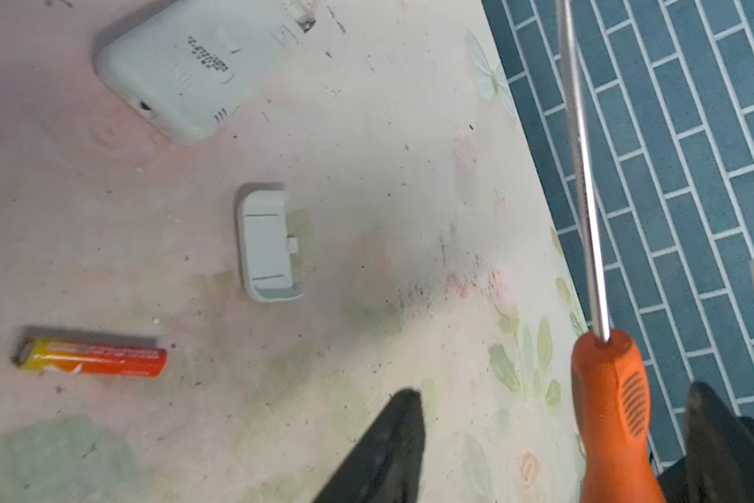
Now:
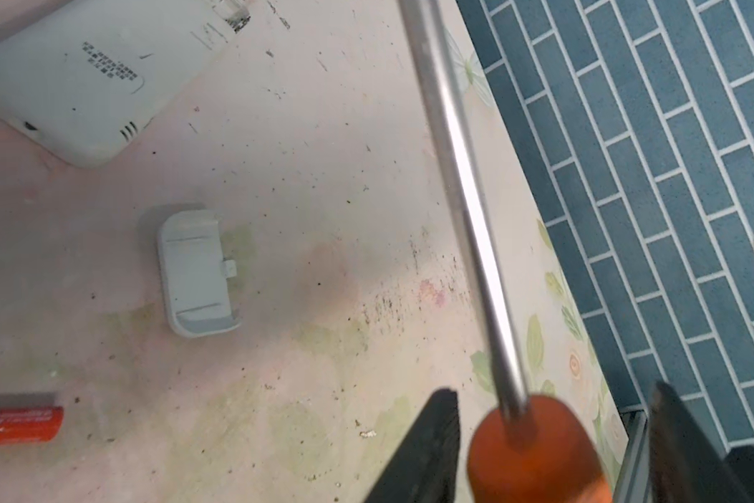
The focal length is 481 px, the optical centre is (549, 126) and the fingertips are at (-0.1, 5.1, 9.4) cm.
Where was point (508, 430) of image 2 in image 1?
[595, 340]
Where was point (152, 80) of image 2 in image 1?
[239, 73]
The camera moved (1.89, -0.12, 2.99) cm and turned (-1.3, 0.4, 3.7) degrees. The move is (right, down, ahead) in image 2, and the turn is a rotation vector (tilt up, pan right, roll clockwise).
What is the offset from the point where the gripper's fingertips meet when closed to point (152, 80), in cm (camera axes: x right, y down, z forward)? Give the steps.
Same point in image 1: (239, 73)
Lens distortion: small
Corrected for the turn = (239, 73) rotated by (1.3, -0.4, -3.7) degrees = (230, 82)
Disparity in x = 230 - 152 = 78 px
Pixels from centre = 230 - 549 = -319 px
Depth = (focal length × move right - pixels from centre × move ahead) / disparity = (481 × 1.89 - (-319) × 2.99) / 78 = (909.09 - (-953.81)) / 78 = 1862.9 / 78 = 23.9 cm
Right of the camera = (x - centre x) × depth / focal length = (152 - 549) × 23.9 / 481 = -19.7 cm
Down from the camera = (y - centre y) × depth / focal length = (80 - 126) × 23.9 / 481 = -2.3 cm
From the fingertips = (right, down, depth) - fingertips = (-19.7, -2.3, 23.9) - (-0.1, 5.1, 9.4) = (-19.6, -7.4, 14.5) cm
Would closing now pinch that exact spot? no
